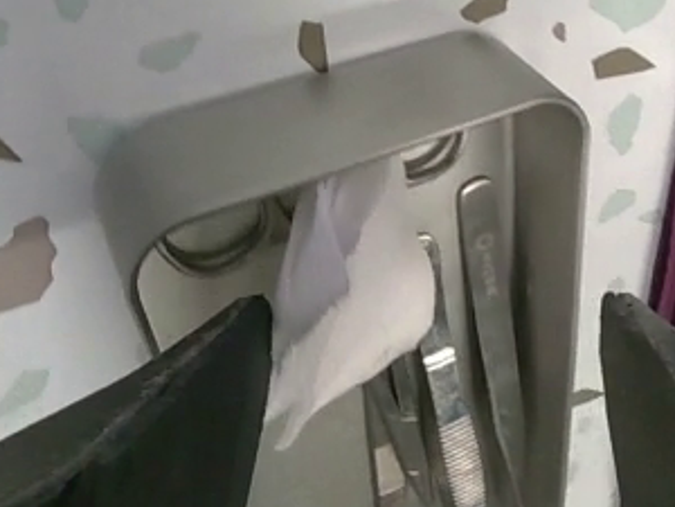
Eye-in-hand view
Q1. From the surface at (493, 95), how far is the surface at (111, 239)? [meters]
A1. 0.069

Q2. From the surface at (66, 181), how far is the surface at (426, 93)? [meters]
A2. 0.065

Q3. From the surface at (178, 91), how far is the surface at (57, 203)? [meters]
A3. 0.030

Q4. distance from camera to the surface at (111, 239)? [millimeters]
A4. 151

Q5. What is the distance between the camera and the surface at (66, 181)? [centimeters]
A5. 16.4

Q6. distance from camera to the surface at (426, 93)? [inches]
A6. 6.2

